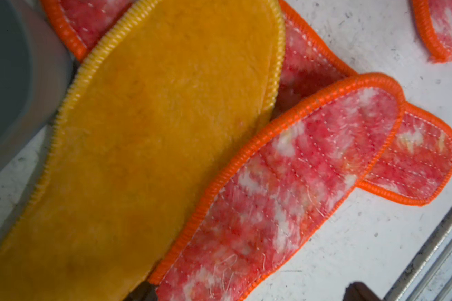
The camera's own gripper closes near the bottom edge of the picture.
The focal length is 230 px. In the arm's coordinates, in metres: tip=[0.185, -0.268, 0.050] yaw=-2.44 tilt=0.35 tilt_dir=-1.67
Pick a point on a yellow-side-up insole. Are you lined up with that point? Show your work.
Yellow-side-up insole: pixel (172, 93)
Spot straight below the gripper: (240, 257)
Gap right in the picture ~ -0.028 m
Gap up in the picture ~ 0.076 m
Picture right, in the arm's axes = (cos(yaw), sin(yaw)) = (cos(-2.44), sin(-2.44)) = (-0.764, -0.645)
Picture up, in the arm's axes = (-sin(yaw), cos(yaw)) = (0.645, -0.764)
Move = gap right * picture right + gap up * picture up = -0.028 * (-0.764, -0.645) + 0.076 * (0.645, -0.764) = (0.070, -0.040) m
New position = tip + move = (0.185, -0.268) + (0.070, -0.040) = (0.255, -0.308) m
Distance to move = sqrt(0.070**2 + (-0.040)**2) = 0.081 m
Lined up (within 0.02 m)? 0.081 >= 0.02, so no
